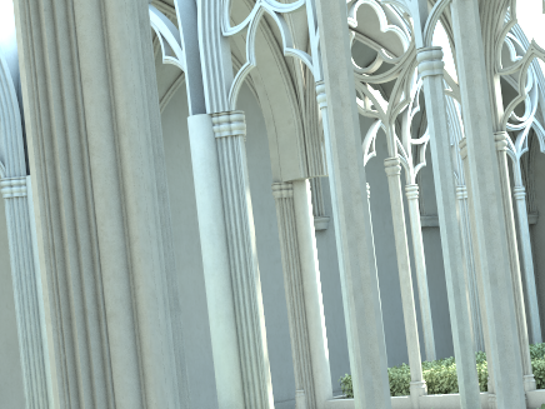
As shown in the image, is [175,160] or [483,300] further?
[175,160]

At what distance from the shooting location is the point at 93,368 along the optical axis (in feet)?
16.1

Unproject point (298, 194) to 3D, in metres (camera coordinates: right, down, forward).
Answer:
(0.41, -0.15, 17.51)

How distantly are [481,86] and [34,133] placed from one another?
3.29 metres

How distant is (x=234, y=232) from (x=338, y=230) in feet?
4.79

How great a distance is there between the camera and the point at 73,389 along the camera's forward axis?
4.92 meters

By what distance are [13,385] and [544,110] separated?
12.0m

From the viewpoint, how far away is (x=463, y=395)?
9.34m

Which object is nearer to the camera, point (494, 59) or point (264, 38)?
point (494, 59)

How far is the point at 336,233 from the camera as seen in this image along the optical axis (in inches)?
412

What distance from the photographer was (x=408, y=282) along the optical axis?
1593 cm

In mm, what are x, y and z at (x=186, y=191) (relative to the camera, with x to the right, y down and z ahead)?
(-1632, -230, 21704)

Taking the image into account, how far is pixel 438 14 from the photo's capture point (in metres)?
9.56

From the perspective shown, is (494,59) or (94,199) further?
(494,59)

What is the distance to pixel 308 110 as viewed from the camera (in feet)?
56.9

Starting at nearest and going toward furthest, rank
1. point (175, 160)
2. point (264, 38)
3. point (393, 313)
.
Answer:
1. point (264, 38)
2. point (175, 160)
3. point (393, 313)

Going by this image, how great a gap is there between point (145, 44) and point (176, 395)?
1.66 m

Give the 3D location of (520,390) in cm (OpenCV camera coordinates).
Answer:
(160, 120, 701)

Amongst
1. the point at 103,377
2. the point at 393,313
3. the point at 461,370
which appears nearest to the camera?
the point at 103,377

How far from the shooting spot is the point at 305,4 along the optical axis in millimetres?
10780

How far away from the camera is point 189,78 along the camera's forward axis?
11889mm

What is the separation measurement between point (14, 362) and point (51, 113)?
47.2 ft

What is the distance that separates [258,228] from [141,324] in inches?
702
